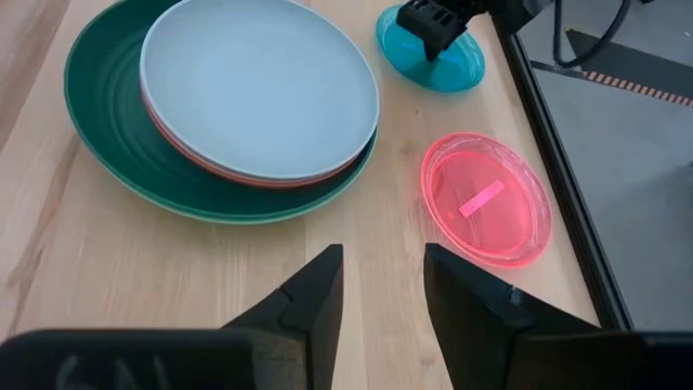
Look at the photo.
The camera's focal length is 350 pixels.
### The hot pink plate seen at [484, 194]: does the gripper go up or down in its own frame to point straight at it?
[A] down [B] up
[A] down

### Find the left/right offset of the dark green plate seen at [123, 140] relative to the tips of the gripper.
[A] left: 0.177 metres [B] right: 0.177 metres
[A] left: 0.177 metres

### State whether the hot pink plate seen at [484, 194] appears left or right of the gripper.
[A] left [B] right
[B] right

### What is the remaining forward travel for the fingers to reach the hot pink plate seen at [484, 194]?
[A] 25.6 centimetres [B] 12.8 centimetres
[A] 25.6 centimetres

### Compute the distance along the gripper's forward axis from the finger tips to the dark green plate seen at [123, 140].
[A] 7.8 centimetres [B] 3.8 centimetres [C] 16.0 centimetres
[C] 16.0 centimetres

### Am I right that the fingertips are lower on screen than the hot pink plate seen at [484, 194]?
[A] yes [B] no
[A] yes

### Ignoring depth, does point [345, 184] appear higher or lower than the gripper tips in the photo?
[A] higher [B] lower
[A] higher

